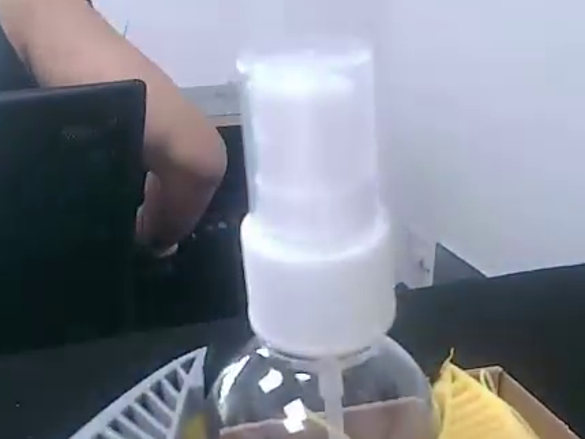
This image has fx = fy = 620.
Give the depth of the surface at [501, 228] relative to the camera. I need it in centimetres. About 124.2 cm.
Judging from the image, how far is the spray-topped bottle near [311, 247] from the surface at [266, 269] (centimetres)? About 0.9 cm.
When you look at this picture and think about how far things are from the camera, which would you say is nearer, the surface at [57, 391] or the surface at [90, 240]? The surface at [57, 391].
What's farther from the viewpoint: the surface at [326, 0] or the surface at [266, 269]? The surface at [326, 0].
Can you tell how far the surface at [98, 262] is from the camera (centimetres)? About 67.8 cm.
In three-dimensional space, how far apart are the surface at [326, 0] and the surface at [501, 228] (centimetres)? About 93.6 cm.
